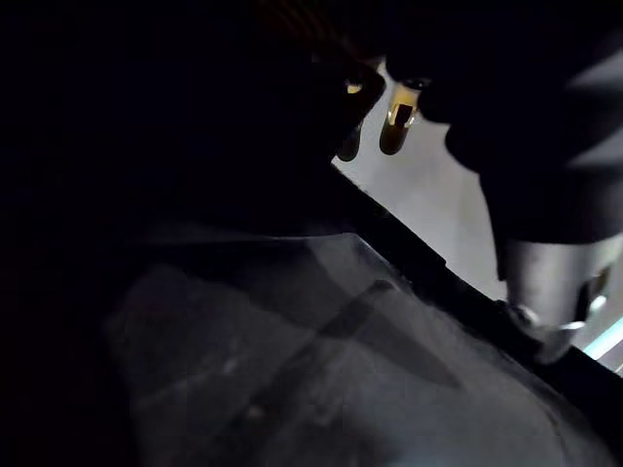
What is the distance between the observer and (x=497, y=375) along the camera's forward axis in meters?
0.120

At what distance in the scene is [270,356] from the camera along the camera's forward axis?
0.339ft

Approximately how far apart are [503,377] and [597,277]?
0.225 ft

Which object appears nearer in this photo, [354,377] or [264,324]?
[264,324]

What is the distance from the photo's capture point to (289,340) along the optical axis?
85 mm

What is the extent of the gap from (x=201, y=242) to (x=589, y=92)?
0.421ft

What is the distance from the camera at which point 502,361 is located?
13.8cm

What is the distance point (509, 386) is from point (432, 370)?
0.046 m

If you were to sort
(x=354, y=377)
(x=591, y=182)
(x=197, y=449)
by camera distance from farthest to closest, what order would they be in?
(x=354, y=377) → (x=591, y=182) → (x=197, y=449)

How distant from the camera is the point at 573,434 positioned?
123 millimetres

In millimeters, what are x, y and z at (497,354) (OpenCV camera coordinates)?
(85, 49, 143)

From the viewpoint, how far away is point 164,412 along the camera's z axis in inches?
3.15

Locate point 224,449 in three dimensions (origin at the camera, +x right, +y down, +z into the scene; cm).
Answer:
(-2.4, 5.2, 7.8)

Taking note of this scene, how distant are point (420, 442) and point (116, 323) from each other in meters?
0.136

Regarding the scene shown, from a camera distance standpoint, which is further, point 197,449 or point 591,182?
point 591,182

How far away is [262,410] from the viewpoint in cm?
8.9

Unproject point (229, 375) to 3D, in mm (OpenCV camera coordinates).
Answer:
(-27, 38, 93)

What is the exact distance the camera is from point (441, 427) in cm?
8.2

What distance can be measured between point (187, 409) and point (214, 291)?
0.108 feet

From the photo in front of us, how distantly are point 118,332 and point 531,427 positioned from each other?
0.138 m

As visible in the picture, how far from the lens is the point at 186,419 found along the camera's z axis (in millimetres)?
80

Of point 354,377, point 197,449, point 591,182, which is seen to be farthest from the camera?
point 354,377
